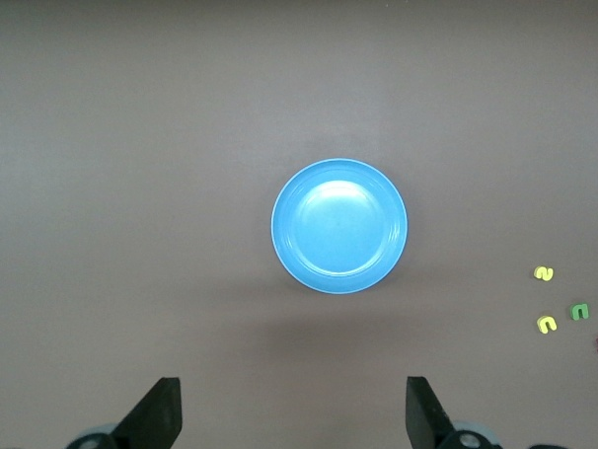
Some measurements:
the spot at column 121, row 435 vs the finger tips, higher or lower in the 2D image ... Lower.
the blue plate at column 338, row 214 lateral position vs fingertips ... Right by 0.040 m.
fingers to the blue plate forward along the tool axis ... 0.416 m.
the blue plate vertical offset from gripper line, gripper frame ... Up by 0.066 m.
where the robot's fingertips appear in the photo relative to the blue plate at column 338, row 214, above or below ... Below.
